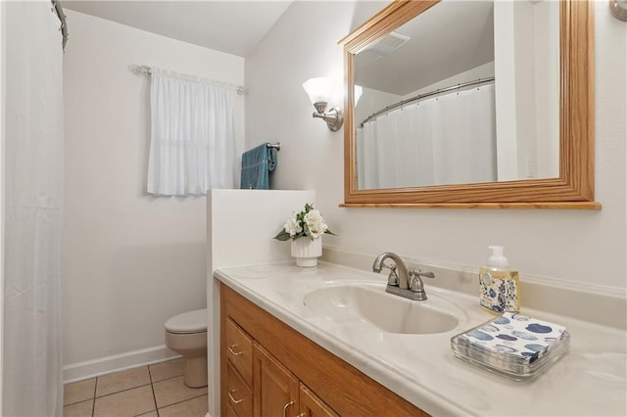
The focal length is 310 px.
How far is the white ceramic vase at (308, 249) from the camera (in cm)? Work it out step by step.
Endpoints: (290, 251), (322, 251)
Physical span ≈ 15.0 cm
Span in the image = 322 − 290 = 32 px
Depth = focal length × physical span ÷ span in the image = 310 × 15.0 ÷ 32 = 145.3 cm
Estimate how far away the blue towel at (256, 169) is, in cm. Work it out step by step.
Endpoints: (262, 143), (262, 189)
Physical span ≈ 32.4 cm
Span in the image = 189 − 143 = 46 px
Depth = focal length × physical span ÷ span in the image = 310 × 32.4 ÷ 46 = 218.3 cm
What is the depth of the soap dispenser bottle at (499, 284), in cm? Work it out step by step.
Endpoints: (497, 245), (500, 314)
Physical span ≈ 17.8 cm
Span in the image = √((500 − 497)² + (314 − 245)²) = 69 px
Depth = focal length × physical span ÷ span in the image = 310 × 17.8 ÷ 69 = 80.0 cm
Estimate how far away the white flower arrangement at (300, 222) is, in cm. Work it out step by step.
Endpoints: (275, 235), (334, 234)
Physical span ≈ 27.5 cm
Span in the image = √((334 − 275)² + (235 − 234)²) = 59 px
Depth = focal length × physical span ÷ span in the image = 310 × 27.5 ÷ 59 = 144.5 cm
